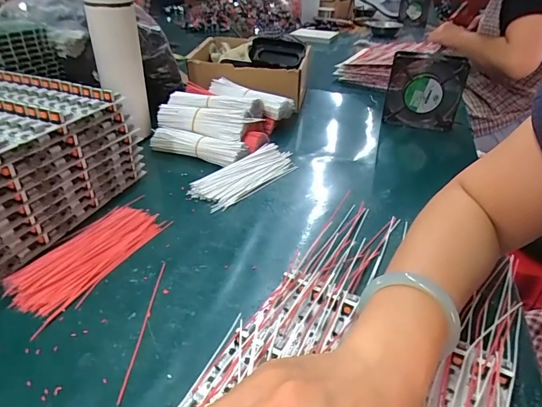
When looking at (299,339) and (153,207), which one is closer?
(299,339)

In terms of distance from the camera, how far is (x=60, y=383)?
0.272 metres

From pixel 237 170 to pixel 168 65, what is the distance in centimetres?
28.0

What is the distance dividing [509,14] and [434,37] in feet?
0.614

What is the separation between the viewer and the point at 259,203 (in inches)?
18.68

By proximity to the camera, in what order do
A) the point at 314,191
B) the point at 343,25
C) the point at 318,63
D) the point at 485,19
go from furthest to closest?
the point at 343,25 → the point at 318,63 → the point at 485,19 → the point at 314,191

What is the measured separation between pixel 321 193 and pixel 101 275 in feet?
0.919

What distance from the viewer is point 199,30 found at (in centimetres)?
145.0

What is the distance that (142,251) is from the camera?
39.5 cm

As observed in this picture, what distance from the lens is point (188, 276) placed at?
0.370m

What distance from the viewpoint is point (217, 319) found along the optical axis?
323 mm

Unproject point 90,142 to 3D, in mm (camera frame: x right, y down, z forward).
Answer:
(-201, -68, 423)

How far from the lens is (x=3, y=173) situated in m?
0.340

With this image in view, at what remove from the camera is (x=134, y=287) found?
353mm

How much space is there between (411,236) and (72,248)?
0.328 metres

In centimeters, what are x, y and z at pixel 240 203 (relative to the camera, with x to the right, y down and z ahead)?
(-3.8, 0.0, 47.4)

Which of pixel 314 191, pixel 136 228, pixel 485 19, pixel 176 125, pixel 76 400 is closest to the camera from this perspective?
pixel 76 400

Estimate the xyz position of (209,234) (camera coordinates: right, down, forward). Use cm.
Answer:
(-6.7, 3.4, 41.9)

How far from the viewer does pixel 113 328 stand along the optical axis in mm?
314

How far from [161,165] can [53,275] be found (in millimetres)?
241

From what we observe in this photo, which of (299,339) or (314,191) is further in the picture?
(314,191)

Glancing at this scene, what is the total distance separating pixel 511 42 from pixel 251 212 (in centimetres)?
83.2

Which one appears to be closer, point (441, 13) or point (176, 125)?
point (176, 125)
